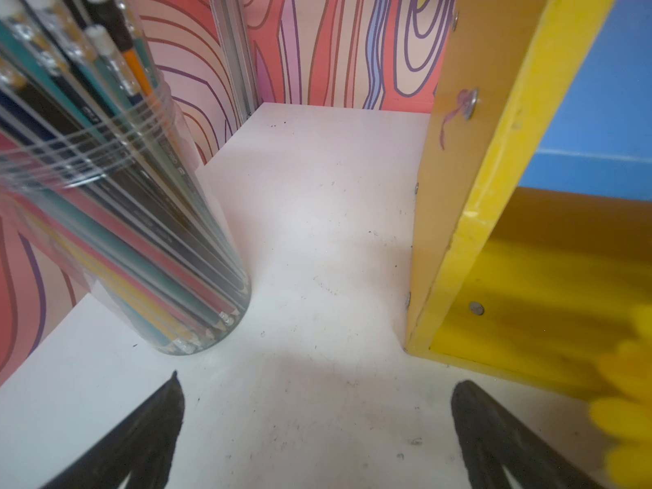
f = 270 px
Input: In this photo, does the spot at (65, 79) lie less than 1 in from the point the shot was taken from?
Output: no
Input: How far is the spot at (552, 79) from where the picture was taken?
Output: 66 mm
